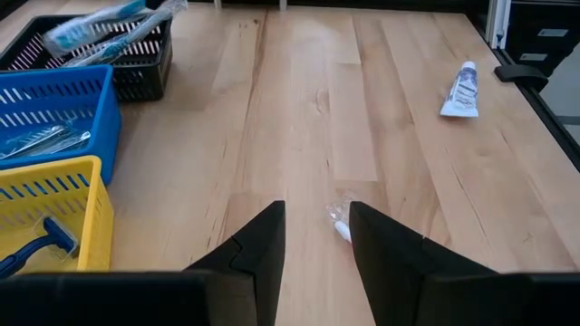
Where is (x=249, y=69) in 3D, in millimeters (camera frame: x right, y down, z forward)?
(-55, -124, 375)

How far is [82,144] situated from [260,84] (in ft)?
0.641

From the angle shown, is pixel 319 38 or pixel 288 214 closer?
pixel 288 214

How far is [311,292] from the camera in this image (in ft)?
0.690

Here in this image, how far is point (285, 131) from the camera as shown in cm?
30.8

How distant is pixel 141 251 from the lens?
224 millimetres

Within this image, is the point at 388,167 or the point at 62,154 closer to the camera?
the point at 62,154

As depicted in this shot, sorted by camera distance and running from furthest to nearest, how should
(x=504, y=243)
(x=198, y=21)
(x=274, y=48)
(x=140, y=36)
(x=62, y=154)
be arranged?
(x=198, y=21), (x=274, y=48), (x=140, y=36), (x=504, y=243), (x=62, y=154)

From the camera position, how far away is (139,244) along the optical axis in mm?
227

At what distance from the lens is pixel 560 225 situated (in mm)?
250

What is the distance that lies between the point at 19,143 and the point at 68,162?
5.21 inches

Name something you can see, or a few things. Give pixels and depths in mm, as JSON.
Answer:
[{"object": "pink toothbrush", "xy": [340, 218], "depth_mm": 247}]

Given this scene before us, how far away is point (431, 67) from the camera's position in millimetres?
391

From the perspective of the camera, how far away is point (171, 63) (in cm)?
37.6

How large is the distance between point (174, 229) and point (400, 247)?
8.22 inches

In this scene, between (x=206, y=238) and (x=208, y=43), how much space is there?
0.292 meters

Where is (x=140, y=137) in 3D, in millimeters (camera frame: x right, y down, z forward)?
(-155, -29, 297)

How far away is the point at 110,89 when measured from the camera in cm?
26.8
